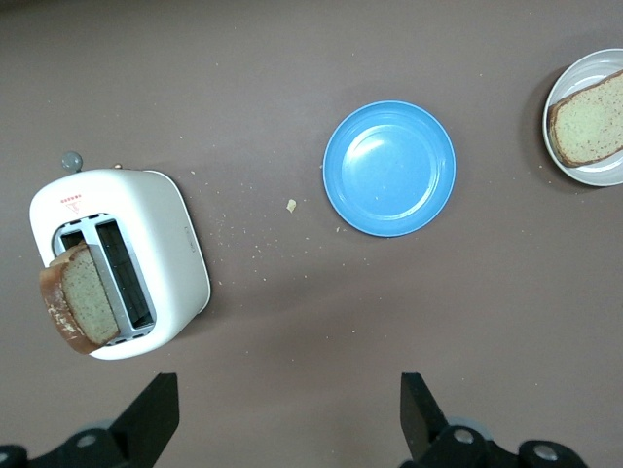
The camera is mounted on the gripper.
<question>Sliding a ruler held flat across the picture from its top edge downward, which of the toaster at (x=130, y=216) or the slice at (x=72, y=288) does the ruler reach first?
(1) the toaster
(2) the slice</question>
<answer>1</answer>
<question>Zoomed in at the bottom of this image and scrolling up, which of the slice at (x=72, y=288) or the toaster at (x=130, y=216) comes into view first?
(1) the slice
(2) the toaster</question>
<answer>1</answer>
